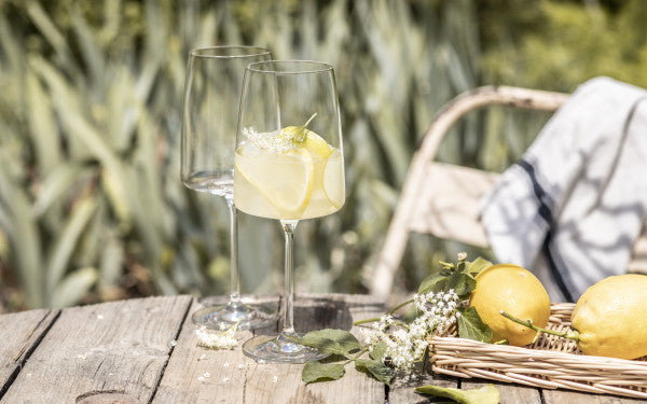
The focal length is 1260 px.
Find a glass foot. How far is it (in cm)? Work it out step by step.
Position in the image: (279, 350)
Endpoints: (243, 346), (327, 356)
Size in the image = sqrt((327 - 243)^2 + (356 - 346)^2) = 85 px
Real size: about 6.8 cm
Distance = focal length * real size / size in the image = 1260 * 6.8 / 85 = 100.8 cm
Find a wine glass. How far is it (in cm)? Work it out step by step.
Position in the image: (288, 168)
Endpoints: (281, 362), (290, 60)
Size in the image = sqrt((290 - 281)^2 + (362 - 60)^2) = 302 px
Real size: about 23.2 cm
Distance = focal length * real size / size in the image = 1260 * 23.2 / 302 = 96.8 cm
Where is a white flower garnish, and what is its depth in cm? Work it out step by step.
Position in the image: (413, 332)
Endpoints: (370, 351), (457, 296)
Size in the image = sqrt((457 - 370)^2 + (351 - 296)^2) = 103 px
Real size: about 8.0 cm
Distance = focal length * real size / size in the image = 1260 * 8.0 / 103 = 97.9 cm
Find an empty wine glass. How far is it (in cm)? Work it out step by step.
Position in the image: (218, 158)
Endpoints: (209, 49), (231, 324)
Size in the image = sqrt((231 - 209)^2 + (324 - 49)^2) = 276 px
Real size: about 23.5 cm
Distance = focal length * real size / size in the image = 1260 * 23.5 / 276 = 107.3 cm
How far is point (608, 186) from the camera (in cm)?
141.0
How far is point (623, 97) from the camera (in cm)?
140.7
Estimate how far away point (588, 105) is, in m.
1.411
